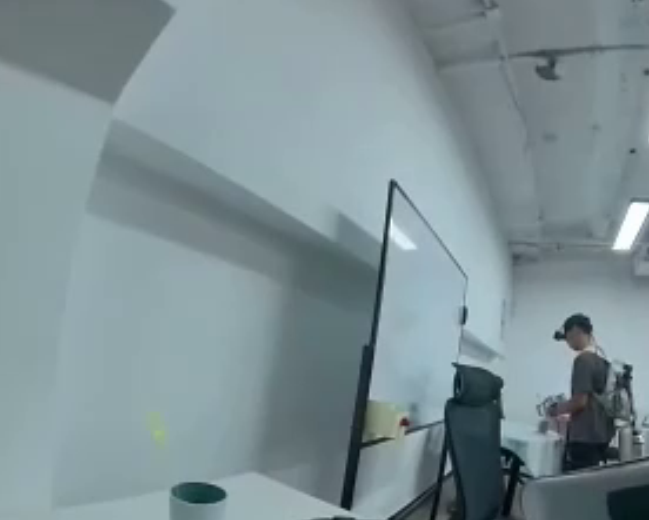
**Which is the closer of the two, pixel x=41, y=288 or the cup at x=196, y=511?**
The cup at x=196, y=511

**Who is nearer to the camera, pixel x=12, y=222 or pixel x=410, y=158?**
Pixel x=12, y=222

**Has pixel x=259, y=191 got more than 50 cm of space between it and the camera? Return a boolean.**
True

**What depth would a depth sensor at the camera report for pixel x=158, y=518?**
About 46.7 cm

